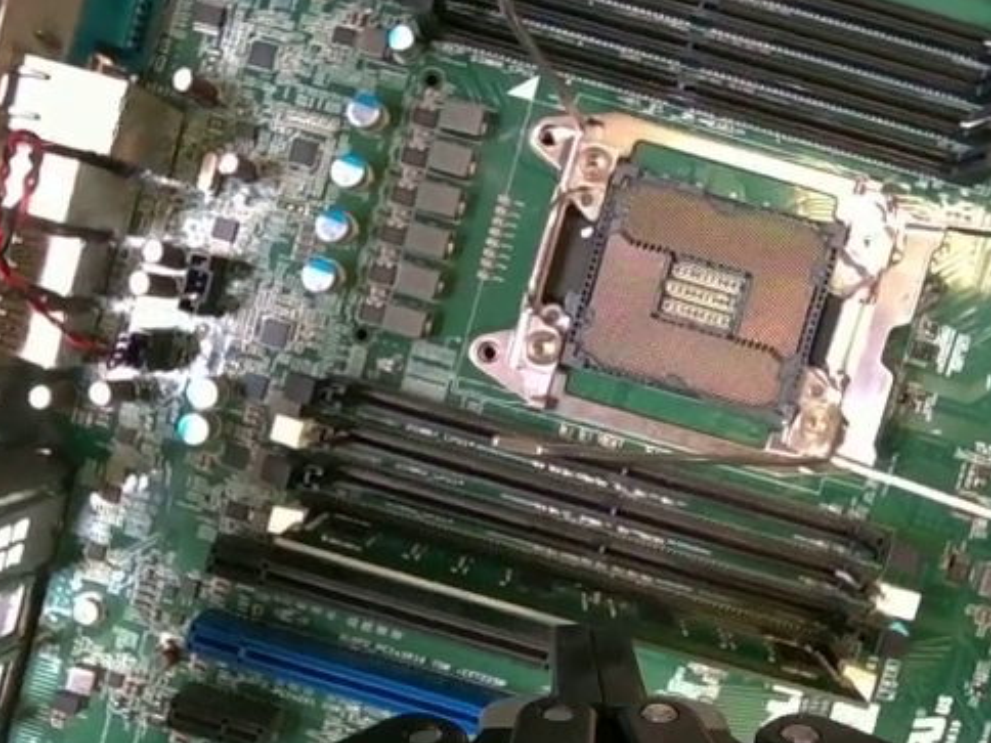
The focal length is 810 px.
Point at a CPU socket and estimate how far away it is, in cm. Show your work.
Location: (707, 291)
Opposite edges: (588, 263), (816, 328)
Apparent size = sqrt((816 - 588)**2 + (328 - 263)**2) = 237 px
Actual size ~ 5.9 cm
Distance from the camera = focal length * actual size / apparent size = 810 * 5.9 / 237 = 20.2 cm
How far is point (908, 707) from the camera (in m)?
0.204
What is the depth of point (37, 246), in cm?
19.0
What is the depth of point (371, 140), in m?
0.203
